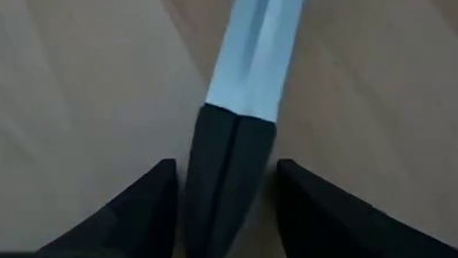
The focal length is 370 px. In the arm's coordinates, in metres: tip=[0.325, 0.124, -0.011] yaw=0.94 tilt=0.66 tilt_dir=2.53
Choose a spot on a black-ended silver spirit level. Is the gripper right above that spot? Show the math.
Black-ended silver spirit level: at (248, 70)
Going straight down, the gripper lands at: (225, 170)
Gap right in the image: about 0.004 m
Gap up in the image: about 0.020 m
Image right, in the arm's axes = (cos(yaw), sin(yaw)) = (cos(0.94), sin(0.94)) = (0.590, 0.808)
Image up, in the arm's axes = (-sin(yaw), cos(yaw)) = (-0.808, 0.590)
Move = gap right * image right + gap up * image up = 0.004 * (0.590, 0.808) + 0.020 * (-0.808, 0.590) = (-0.014, 0.015) m
New position = tip + move = (0.325, 0.124) + (-0.014, 0.015) = (0.311, 0.139) m
Distance to move = sqrt((-0.014)^2 + 0.015^2) = 0.021 m
Lined up (within 0.02 m)? 0.021 >= 0.02, so no
